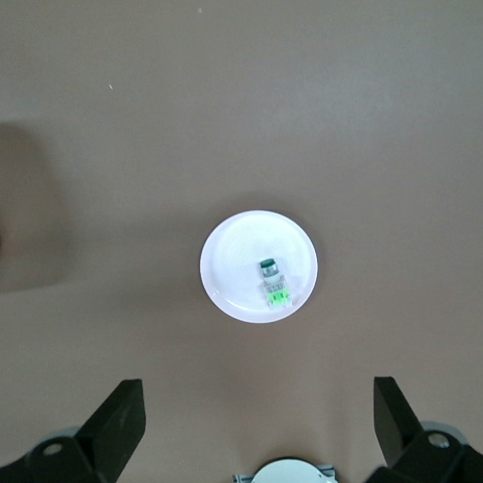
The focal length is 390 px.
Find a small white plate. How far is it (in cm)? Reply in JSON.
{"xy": [253, 236], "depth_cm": 61.4}
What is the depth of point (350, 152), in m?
0.593
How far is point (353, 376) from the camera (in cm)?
68.2
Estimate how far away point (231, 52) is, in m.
0.556
